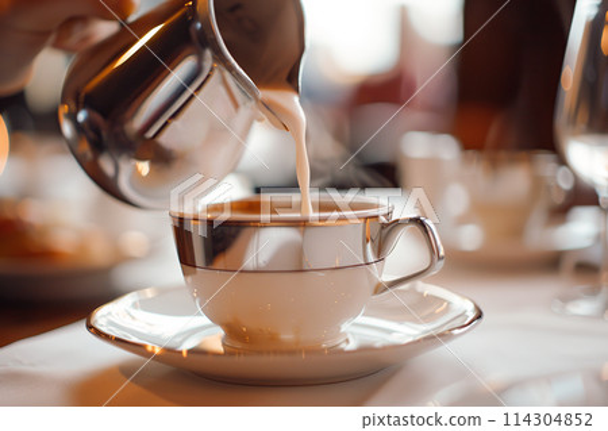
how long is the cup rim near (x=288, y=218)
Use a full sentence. Lengthwise, the cup rim near (x=288, y=218) comes in at around 8.7 centimeters.
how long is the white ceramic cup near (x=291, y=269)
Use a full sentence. Lengthwise, the white ceramic cup near (x=291, y=269) comes in at around 9.9 centimeters.
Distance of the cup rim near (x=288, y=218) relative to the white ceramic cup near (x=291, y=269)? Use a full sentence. The actual distance between the white ceramic cup near (x=291, y=269) and the cup rim near (x=288, y=218) is close to 2.0 centimeters.
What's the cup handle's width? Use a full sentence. The span of the cup handle from edge to edge is 2.8 centimeters.
